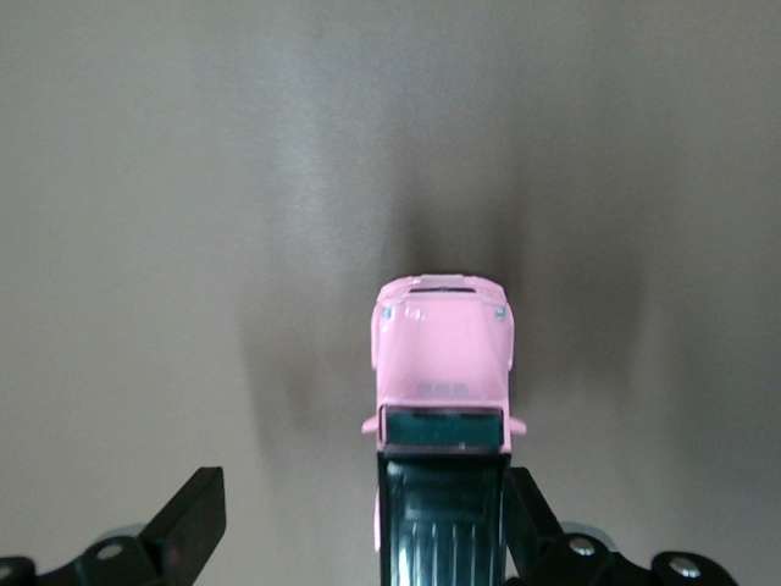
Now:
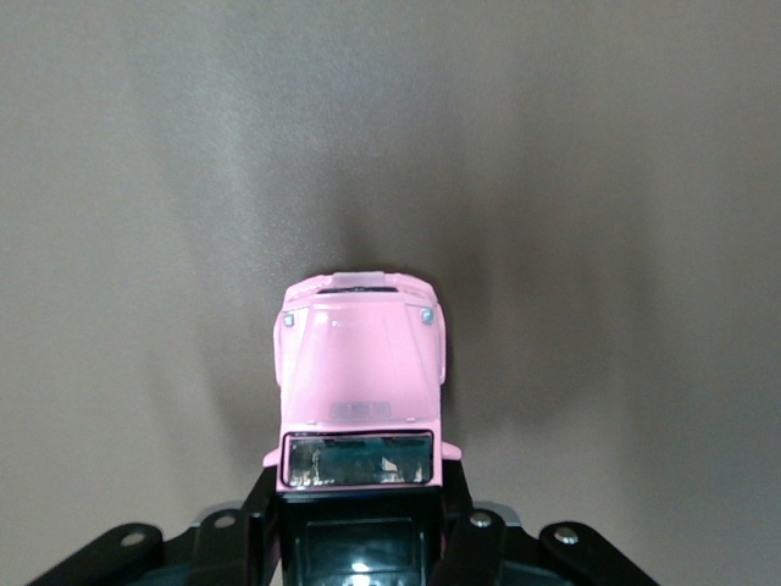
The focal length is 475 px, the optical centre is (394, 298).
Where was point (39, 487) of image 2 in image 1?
[155, 433]
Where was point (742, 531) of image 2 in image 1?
[756, 528]
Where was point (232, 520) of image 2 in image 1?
on the gripper
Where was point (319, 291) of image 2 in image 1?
[410, 290]
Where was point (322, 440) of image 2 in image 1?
[412, 411]
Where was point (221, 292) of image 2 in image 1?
[317, 283]
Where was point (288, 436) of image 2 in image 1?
[384, 407]
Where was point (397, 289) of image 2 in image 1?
[474, 290]
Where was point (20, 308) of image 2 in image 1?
[153, 285]
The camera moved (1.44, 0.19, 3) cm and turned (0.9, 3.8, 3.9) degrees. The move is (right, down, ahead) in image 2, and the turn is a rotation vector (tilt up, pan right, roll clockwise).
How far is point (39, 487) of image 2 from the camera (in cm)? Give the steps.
In image 1: (155, 433)
Lens distortion: small
With the camera's turn undone = (155, 433) rotated by (-0.9, -3.8, -3.9) degrees = (123, 464)
Shift in x = 123 − 39 = 84 px
Pixels from centre = 123 − 394 = -271 px
Depth = (focal length × move right − pixels from centre × move ahead) / shift = (475 × 1.44 − (-271) × 3) / 84 = (684 − (-813)) / 84 = 1497 / 84 = 17.8 cm
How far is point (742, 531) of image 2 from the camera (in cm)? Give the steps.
In image 1: (756, 528)
Lens distortion: small
With the camera's turn undone = (756, 528) rotated by (-0.9, -3.8, -3.9) degrees = (725, 503)
Shift in y = 503 − 531 = -28 px
Pixels from centre = 503 − 298 = 205 px
Depth = (focal length × move down − pixels from centre × move ahead) / shift = (475 × 0.19 − 205 × 3) / (-28) = (90.25 − 615) / (-28) = -524.75 / (-28) = 18.7 cm
